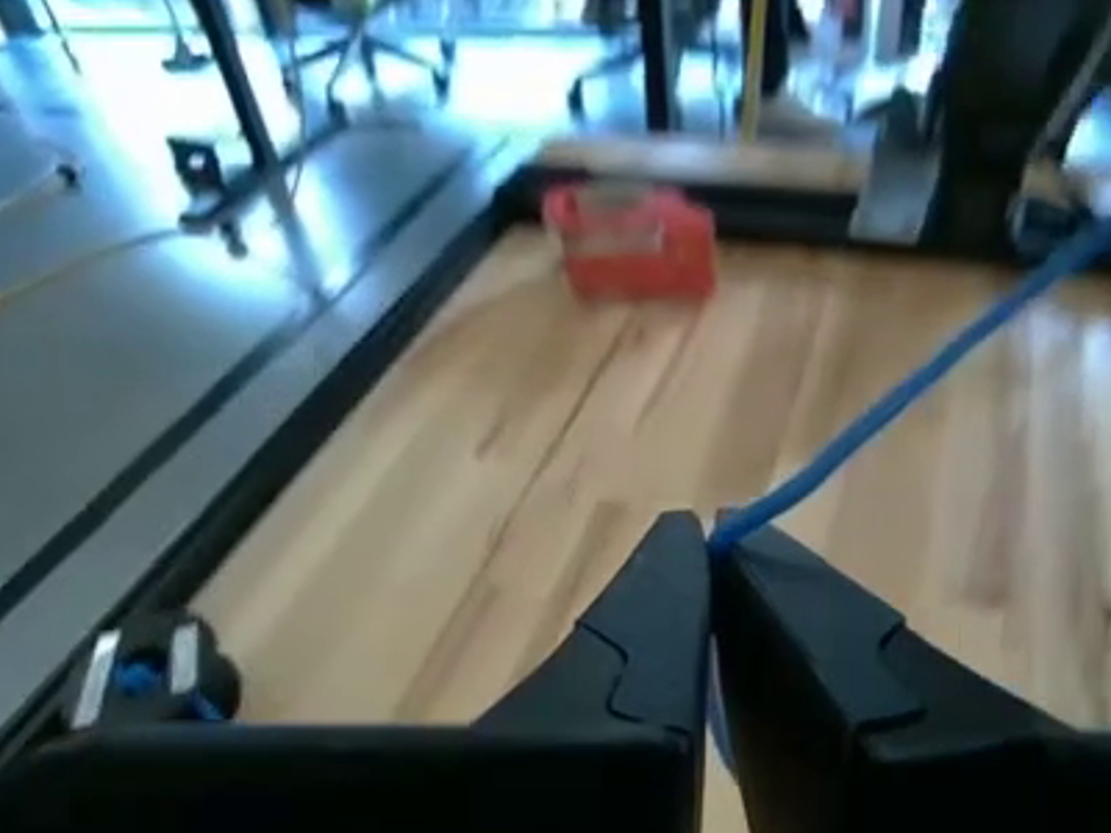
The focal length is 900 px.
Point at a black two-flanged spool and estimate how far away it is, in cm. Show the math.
Pixel: (154, 676)
Edge pixels: (72, 675), (232, 663)
Size in pixels = √((232 - 72)² + (675 - 663)²) = 160 px
Actual size ≈ 6.9 cm
Depth = focal length · actual size / size in pixels = 900 · 6.9 / 160 = 38.8 cm
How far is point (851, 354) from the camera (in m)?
0.572
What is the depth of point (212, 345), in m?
2.218
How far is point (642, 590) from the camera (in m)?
0.081
